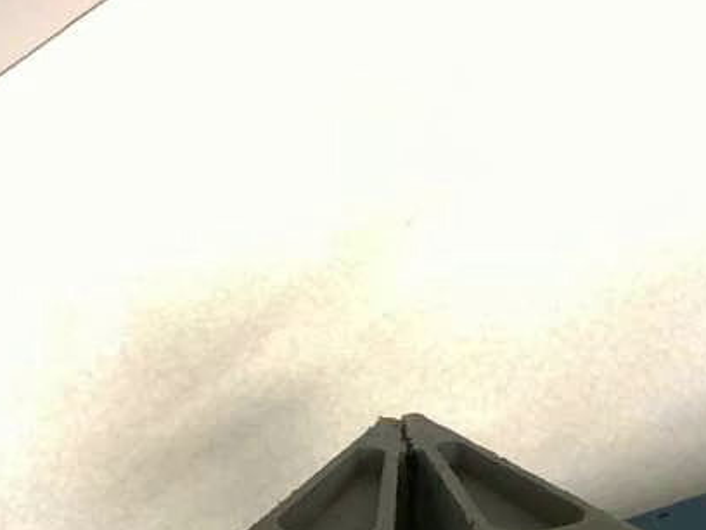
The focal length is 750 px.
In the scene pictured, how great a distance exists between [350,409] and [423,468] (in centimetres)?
12.1

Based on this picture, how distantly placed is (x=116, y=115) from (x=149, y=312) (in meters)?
0.07

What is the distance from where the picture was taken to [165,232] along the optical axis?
0.24 metres

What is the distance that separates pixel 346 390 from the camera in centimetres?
23.4

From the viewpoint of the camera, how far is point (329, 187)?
0.808 ft

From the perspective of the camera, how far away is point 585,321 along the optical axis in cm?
24.6

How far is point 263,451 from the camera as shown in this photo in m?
0.23

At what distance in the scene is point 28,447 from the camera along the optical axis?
0.22 m

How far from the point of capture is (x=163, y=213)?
0.24 meters

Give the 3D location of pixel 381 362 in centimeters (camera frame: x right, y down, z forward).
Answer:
(0.9, 3.1, 23.7)

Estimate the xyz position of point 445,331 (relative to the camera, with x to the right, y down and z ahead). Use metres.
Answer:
(0.030, 0.022, 0.241)

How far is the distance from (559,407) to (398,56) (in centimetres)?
12.8

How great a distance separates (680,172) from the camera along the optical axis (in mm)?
259

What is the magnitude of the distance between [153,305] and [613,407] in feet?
0.50

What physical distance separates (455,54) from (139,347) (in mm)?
142

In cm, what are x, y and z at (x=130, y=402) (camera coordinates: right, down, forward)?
(-6.8, 4.2, 22.7)

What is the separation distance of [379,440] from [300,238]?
0.423 ft

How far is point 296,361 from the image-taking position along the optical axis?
0.770ft
